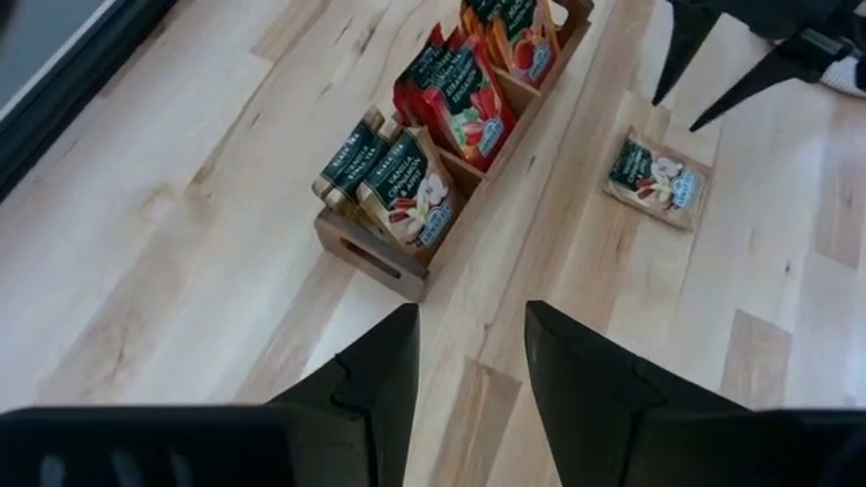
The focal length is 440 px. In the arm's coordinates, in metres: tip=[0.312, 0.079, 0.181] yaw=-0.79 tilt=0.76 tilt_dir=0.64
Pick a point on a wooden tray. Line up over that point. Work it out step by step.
Wooden tray: at (393, 268)
Where the gripper would land: (414, 392)
Error right in the image ~ -0.017 m
Error up in the image ~ 0.066 m
Image right, in the arm's axes = (cos(yaw), sin(yaw)) = (cos(-0.79), sin(-0.79)) = (0.704, -0.710)
Image up, in the arm's axes = (-sin(yaw), cos(yaw)) = (0.710, 0.704)
Move = error right * image right + error up * image up = -0.017 * (0.704, -0.710) + 0.066 * (0.710, 0.704) = (0.035, 0.059) m
Goal = tip + move = (0.312, 0.079) + (0.035, 0.059) = (0.347, 0.138) m
Length of the move = sqrt(0.035**2 + 0.059**2) = 0.069 m
Lined up before moving (within 0.02 m)? 0.069 >= 0.02, so no
